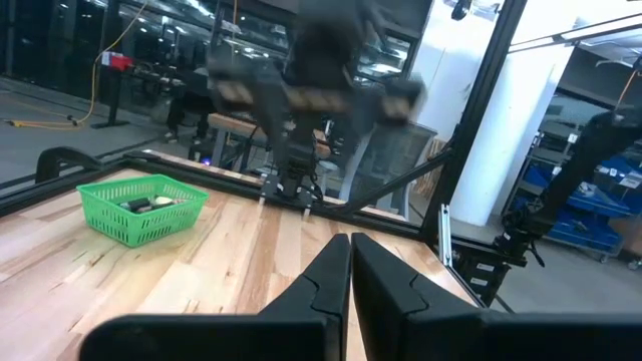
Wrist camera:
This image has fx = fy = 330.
Query: Is pixel 169,171 more distant from the camera than 4.3 feet?
Result: no
Query: Which has more distance from the camera: pixel 13,169 or pixel 394,340?
Result: pixel 13,169
Query: For this image, is pixel 137,106 less than 23 feet away from the camera?
Result: yes
Query: Can you tell how far pixel 25,49 is from the camera? Use feet.
Result: around 12.3 feet
Query: How far away does pixel 380,237 sit from the point where this was shot? Use feet.
Result: around 2.5 feet
